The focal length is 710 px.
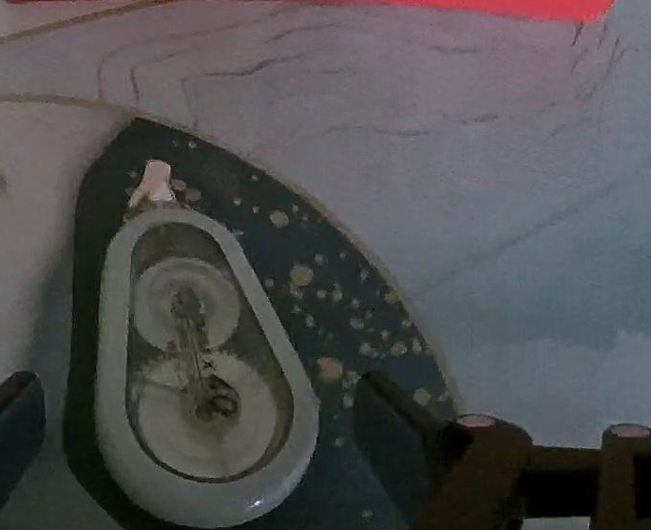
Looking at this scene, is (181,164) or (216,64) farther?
(216,64)

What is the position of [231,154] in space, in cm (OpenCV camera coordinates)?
(-2.8, -3.3, 21.2)

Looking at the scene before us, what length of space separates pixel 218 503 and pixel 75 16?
17.6cm

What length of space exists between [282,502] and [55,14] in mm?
181

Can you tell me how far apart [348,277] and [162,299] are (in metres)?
0.057

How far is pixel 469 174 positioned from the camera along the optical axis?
0.765 feet

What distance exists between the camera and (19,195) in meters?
0.184

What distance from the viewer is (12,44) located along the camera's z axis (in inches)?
8.46

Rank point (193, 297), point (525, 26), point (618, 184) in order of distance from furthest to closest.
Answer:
point (525, 26) → point (618, 184) → point (193, 297)

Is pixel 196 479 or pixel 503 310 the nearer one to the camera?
pixel 196 479

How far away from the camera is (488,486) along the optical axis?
85mm

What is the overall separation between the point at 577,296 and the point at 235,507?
0.130 meters

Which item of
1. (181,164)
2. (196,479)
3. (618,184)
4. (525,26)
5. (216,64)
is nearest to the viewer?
(196,479)

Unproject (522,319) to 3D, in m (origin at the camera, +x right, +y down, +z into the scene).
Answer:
(0.059, 0.016, 0.207)

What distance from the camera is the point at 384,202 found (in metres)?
0.217

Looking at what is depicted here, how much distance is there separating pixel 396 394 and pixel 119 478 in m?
0.061

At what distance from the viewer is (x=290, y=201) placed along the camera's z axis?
0.682 feet

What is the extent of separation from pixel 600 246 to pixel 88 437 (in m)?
0.173

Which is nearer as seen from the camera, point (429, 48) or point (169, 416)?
point (169, 416)

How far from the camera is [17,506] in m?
0.140

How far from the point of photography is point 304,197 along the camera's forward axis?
0.688 feet

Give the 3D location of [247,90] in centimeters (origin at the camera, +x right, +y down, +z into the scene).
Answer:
(-2.5, -5.7, 22.9)

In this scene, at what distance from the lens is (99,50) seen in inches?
8.77
